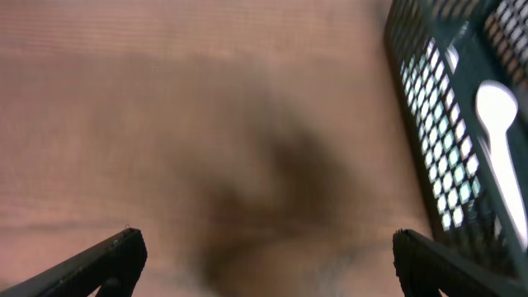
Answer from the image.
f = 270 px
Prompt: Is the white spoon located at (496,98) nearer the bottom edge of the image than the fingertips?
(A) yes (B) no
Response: B

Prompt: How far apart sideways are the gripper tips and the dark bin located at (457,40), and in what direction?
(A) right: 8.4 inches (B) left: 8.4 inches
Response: A

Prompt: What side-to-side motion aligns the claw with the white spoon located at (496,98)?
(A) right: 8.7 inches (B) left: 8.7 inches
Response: A

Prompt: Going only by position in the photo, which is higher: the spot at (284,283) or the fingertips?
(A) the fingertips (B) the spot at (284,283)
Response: A

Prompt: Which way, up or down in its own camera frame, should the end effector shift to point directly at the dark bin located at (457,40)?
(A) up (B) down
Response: A

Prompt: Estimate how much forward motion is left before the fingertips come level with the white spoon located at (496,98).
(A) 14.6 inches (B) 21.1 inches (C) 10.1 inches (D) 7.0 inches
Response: D

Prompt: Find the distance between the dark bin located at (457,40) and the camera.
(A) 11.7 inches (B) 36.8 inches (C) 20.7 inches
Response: A

